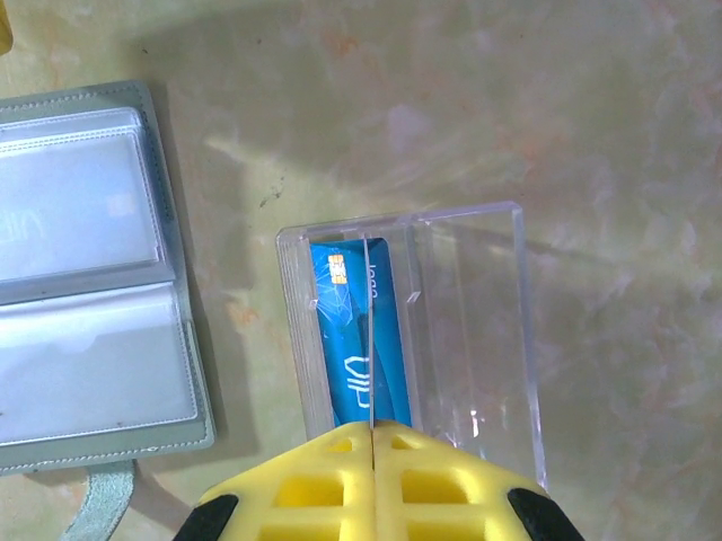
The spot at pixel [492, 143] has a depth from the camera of 0.187 m.
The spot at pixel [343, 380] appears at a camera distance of 0.172 m.
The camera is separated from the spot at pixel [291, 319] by 0.195 m.
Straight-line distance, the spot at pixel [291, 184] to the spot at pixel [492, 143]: 0.088 m.
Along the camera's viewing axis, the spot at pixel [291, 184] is 0.189 m out.
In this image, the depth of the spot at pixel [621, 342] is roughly 0.198 m.
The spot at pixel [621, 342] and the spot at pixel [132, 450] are 0.225 m apart.
